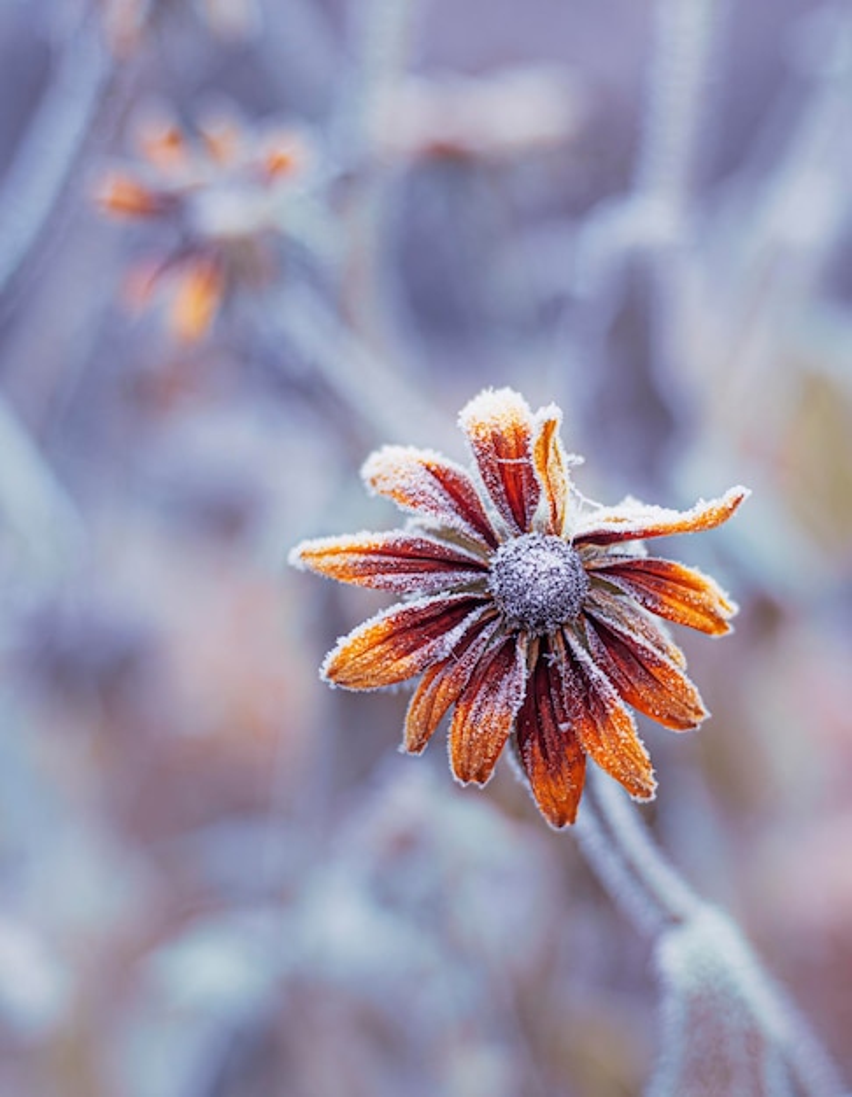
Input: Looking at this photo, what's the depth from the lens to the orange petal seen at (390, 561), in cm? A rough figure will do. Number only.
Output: 32
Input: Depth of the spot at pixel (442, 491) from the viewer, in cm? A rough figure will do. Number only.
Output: 32
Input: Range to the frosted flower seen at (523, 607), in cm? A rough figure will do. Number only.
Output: 32
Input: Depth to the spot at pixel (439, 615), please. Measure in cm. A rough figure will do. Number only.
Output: 32
